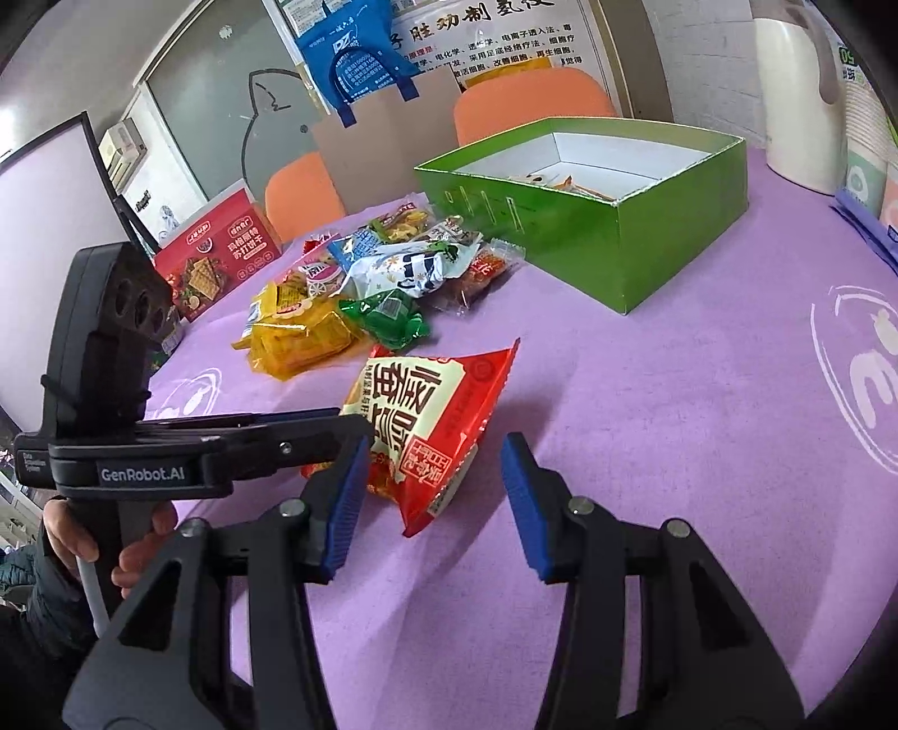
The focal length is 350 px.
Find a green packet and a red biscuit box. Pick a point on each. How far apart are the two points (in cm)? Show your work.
Green packet: at (391, 318), depth: about 21.6 cm
Red biscuit box: at (229, 239), depth: about 50.5 cm
Gap in the image plane: about 37.6 cm
Depth gap = 50.5 - 21.6 = 28.9 cm
Straight-line distance = sqrt(gap in the image plane^2 + depth gap^2) = sqrt(37.6^2 + 28.9^2) = 47.4 cm
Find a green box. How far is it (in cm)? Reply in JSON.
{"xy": [674, 183], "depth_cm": 14.0}
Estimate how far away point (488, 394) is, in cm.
12.7
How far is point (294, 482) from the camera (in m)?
0.180
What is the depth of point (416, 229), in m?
0.337
